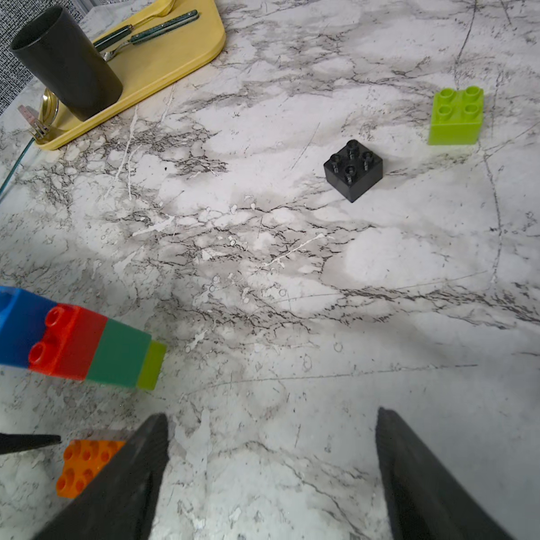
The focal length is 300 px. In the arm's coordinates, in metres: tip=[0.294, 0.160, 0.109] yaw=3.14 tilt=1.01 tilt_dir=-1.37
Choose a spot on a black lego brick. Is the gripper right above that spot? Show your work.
Black lego brick: at (353, 167)
Going straight down, the gripper lands at: (324, 440)
Gap right in the picture ≈ 0.041 m
Gap up in the picture ≈ 0.165 m
Picture right, in the arm's axes = (cos(yaw), sin(yaw)) = (cos(3.14), sin(3.14)) = (-1.000, 0.002)
Picture up, in the arm's axes = (-sin(yaw), cos(yaw)) = (-0.002, -1.000)
Move = gap right × picture right + gap up × picture up = 0.041 × (-1.000, 0.002) + 0.165 × (-0.002, -1.000) = (-0.041, -0.165) m
New position = tip + move = (0.294, 0.160) + (-0.041, -0.165) = (0.253, -0.005) m
Distance to move = √((-0.041)² + (-0.165)²) = 0.170 m
Lined up (within 0.02 m)? 0.170 ≥ 0.02, so no
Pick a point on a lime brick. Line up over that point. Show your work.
Lime brick: at (458, 107)
Going straight down, the gripper lands at: (324, 440)
Gap right in the picture ≈ 0.119 m
Gap up in the picture ≈ 0.196 m
Picture right, in the arm's axes = (cos(yaw), sin(yaw)) = (cos(3.14), sin(3.14)) = (-1.000, 0.002)
Picture up, in the arm's axes = (-sin(yaw), cos(yaw)) = (-0.002, -1.000)
Move = gap right × picture right + gap up × picture up = 0.119 × (-1.000, 0.002) + 0.196 × (-0.002, -1.000) = (-0.119, -0.196) m
New position = tip + move = (0.294, 0.160) + (-0.119, -0.196) = (0.175, -0.036) m
Distance to move = √((-0.119)² + (-0.196)²) = 0.229 m
Already lined up (within 0.02 m)? 0.229 ≥ 0.02, so no
